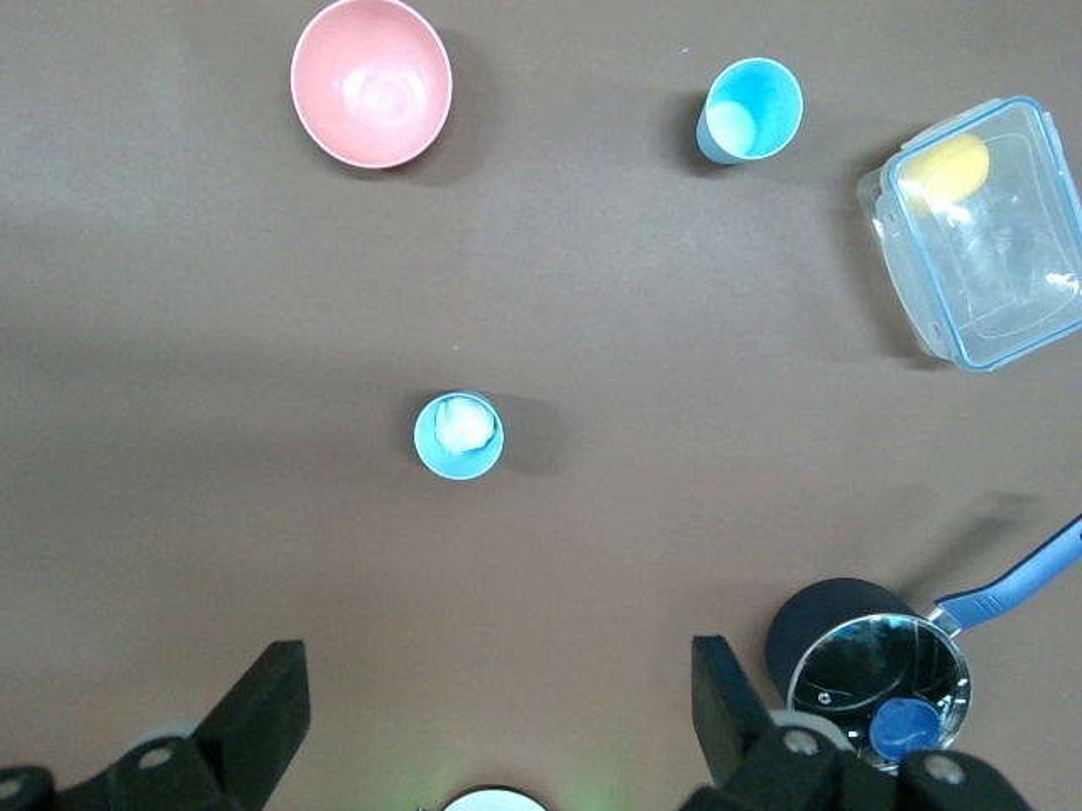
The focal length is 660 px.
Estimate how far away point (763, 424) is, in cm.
64.9
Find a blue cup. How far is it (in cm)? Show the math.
Position in the image: (753, 110)
Edges: (707, 99), (797, 129)
Apparent span = √((797 - 707)² + (129 - 99)²) = 95 px
Physical span ≈ 8.4 cm
Distance from the camera = focal length · physical span / apparent span = 660 · 8.4 / 95 = 58.4 cm
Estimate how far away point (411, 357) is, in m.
0.641
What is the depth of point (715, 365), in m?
0.638
